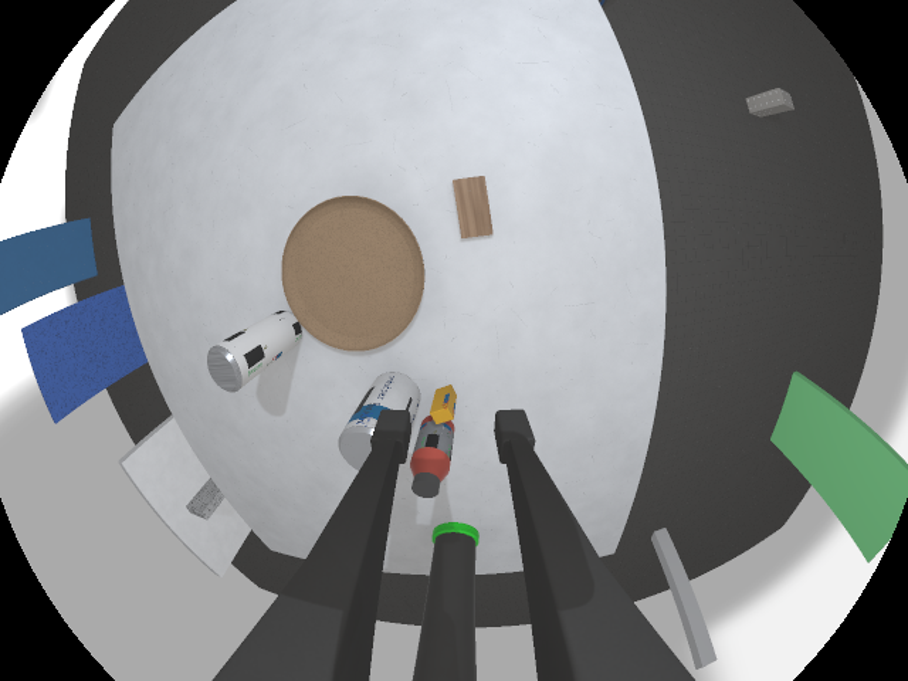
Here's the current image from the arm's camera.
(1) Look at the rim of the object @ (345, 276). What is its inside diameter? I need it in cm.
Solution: 18.0
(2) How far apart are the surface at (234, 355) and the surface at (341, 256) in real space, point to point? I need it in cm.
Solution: 16.2
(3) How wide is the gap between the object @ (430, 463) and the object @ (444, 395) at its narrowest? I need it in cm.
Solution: 2.4
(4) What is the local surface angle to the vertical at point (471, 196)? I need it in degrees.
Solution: 90
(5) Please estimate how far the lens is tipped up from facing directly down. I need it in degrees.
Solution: 21
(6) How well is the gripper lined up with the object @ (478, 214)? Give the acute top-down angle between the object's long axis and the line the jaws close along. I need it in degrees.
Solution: 81
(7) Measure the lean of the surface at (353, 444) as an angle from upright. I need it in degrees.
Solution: 90
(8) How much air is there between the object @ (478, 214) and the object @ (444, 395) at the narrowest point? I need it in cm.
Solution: 17.6
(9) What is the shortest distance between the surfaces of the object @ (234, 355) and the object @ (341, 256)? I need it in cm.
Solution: 0.8
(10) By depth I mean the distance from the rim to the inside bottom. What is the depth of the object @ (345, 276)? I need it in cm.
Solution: 1.2
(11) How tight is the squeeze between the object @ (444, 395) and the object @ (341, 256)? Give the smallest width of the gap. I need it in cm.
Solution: 8.5
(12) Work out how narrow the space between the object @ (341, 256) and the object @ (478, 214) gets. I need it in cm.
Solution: 4.5
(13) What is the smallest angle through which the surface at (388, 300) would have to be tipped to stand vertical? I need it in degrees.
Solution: 90
